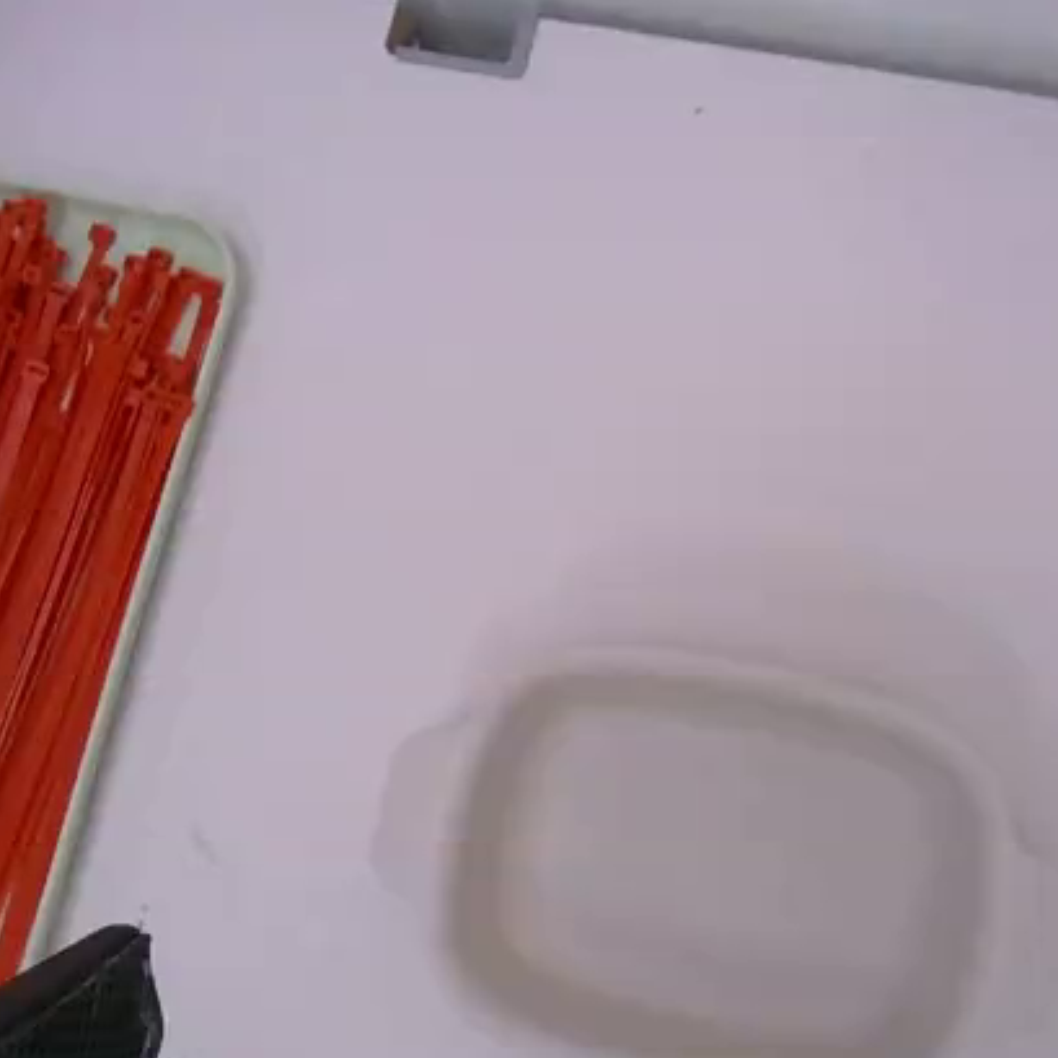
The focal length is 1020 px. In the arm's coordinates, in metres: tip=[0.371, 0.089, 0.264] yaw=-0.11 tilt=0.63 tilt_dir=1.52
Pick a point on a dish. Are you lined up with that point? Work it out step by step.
Dish: at (715, 854)
Going straight down, the gripper lands at: (686, 836)
Error right in the image ≈ 0.011 m
Error up in the image ≈ -0.007 m
Image right, in the arm's axes = (cos(yaw), sin(yaw)) = (cos(-0.11), sin(-0.11)) = (0.994, -0.110)
Image up, in the arm's axes = (-sin(yaw), cos(yaw)) = (0.110, 0.994)
Move = error right · image right + error up · image up = 0.011 · (0.994, -0.110) + (-0.007) · (0.110, 0.994) = (0.010, -0.008) m
Target = tip + move = (0.371, 0.089) + (0.010, -0.008) = (0.381, 0.081) m
Length of the move = √(0.010² + (-0.008)²) = 0.013 m
Lined up (within 0.02 m)? 0.013 < 0.02, so yes
